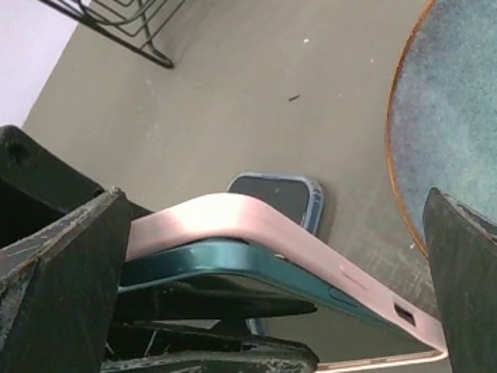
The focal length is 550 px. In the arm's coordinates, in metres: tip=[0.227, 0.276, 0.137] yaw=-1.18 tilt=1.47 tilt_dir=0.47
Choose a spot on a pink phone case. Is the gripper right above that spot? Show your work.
Pink phone case: at (224, 214)
Spot straight below the gripper: (280, 206)
Offset right in the image ≈ -0.004 m
Offset up in the image ≈ -0.007 m
Image right, in the arm's axes = (cos(yaw), sin(yaw)) = (cos(-1.18), sin(-1.18)) = (0.381, -0.925)
Image up, in the arm's axes = (-sin(yaw), cos(yaw)) = (0.925, 0.381)
Move = offset right × image right + offset up × image up = -0.004 × (0.381, -0.925) + (-0.007) × (0.925, 0.381) = (-0.008, 0.001) m
Goal = tip + move = (0.227, 0.276) + (-0.008, 0.001) = (0.219, 0.277) m
Distance to move = √((-0.008)² + 0.001²) = 0.008 m
Lined up (within 0.02 m)? 0.008 < 0.02, so yes
